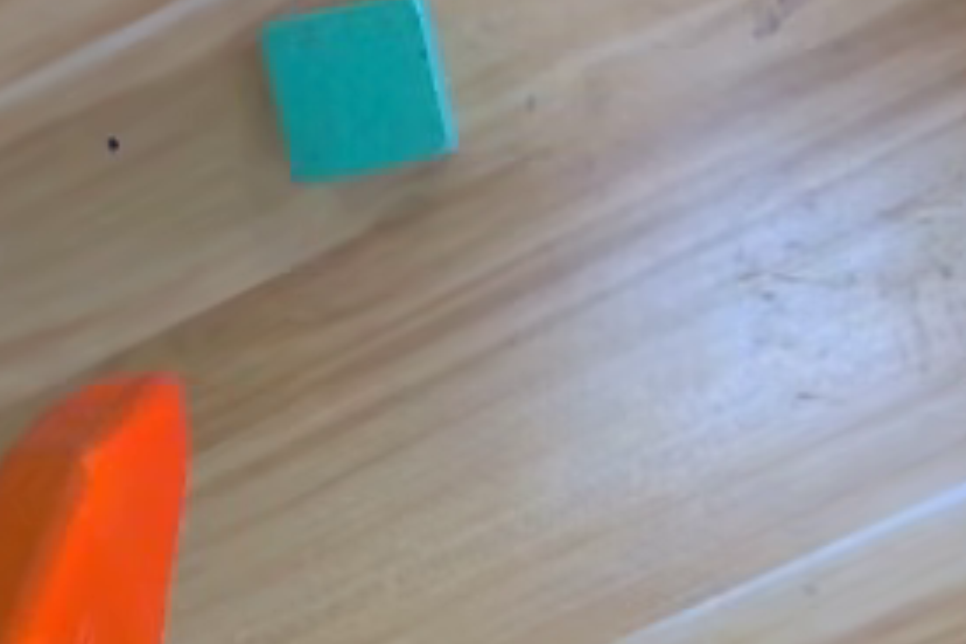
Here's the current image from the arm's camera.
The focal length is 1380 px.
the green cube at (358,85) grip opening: 4.2 centimeters.
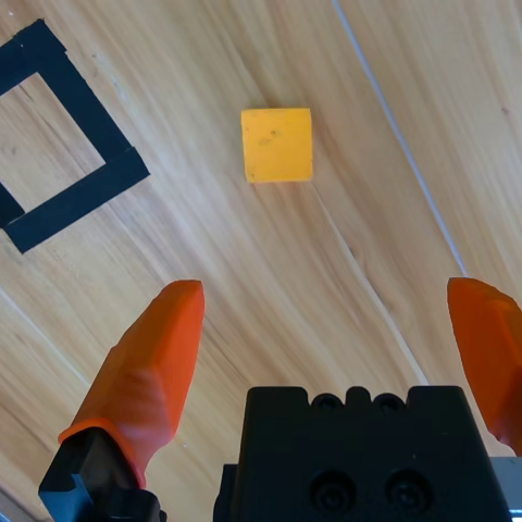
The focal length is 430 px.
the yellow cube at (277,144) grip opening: 3.9 centimeters.
